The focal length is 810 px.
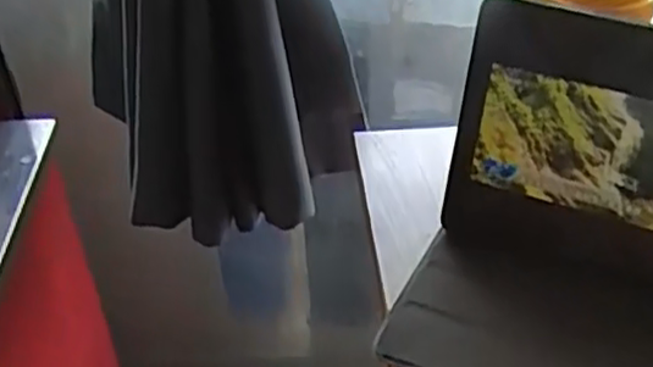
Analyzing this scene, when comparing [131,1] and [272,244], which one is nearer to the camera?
[131,1]

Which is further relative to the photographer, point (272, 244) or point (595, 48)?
point (272, 244)

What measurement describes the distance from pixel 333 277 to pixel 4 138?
1.826 ft

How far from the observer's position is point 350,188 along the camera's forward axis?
91.2 cm

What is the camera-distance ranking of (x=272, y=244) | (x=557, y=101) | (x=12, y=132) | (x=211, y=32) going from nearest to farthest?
(x=557, y=101) < (x=211, y=32) < (x=12, y=132) < (x=272, y=244)

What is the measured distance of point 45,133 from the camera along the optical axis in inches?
30.64

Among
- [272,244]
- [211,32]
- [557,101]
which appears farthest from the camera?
[272,244]

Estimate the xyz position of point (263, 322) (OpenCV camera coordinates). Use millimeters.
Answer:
(-98, 220, 1287)

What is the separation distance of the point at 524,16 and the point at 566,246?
15.4 cm

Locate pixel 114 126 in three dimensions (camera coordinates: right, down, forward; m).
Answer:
(-0.196, -0.053, 0.789)

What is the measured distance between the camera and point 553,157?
1.707ft

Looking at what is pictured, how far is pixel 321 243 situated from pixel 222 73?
529 millimetres

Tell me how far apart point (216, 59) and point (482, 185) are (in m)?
0.22

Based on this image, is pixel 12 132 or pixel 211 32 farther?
pixel 12 132

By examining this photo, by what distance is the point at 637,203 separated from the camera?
1.654 feet

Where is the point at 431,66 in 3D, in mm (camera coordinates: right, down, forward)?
(156, -172, 1191)

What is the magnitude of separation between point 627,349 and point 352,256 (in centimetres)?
64.3

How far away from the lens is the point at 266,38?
58.8cm

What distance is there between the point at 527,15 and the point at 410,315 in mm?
205

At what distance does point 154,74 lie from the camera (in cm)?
66.1

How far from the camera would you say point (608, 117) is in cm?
49.5

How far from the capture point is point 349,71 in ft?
2.16

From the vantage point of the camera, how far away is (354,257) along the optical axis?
1106 mm
